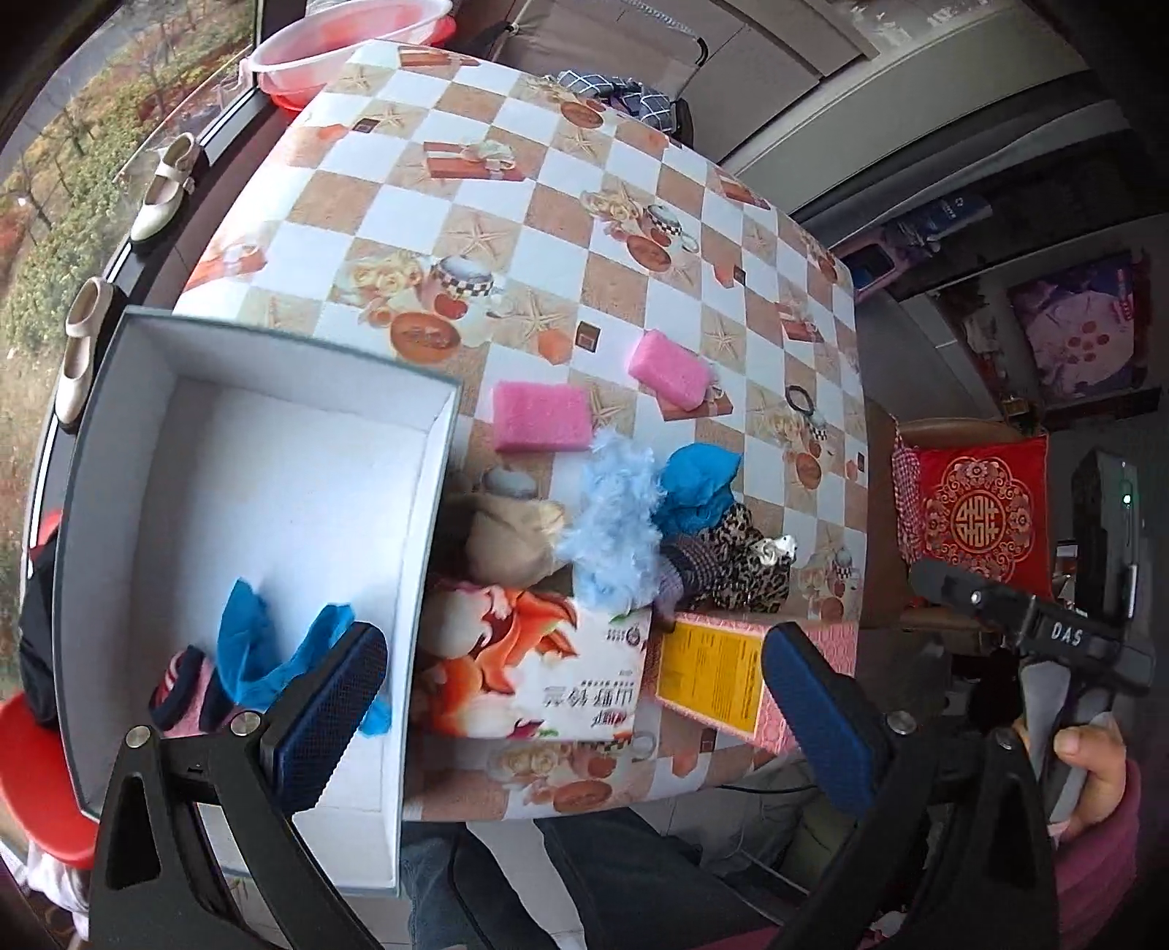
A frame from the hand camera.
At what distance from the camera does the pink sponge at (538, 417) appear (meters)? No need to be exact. approximately 0.31 m
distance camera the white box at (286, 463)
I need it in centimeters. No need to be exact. approximately 25 cm
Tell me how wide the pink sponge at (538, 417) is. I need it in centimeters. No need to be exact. approximately 5 cm
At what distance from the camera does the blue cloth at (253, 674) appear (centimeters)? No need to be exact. approximately 20 cm
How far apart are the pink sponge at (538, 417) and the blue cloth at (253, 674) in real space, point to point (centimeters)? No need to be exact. approximately 25 cm
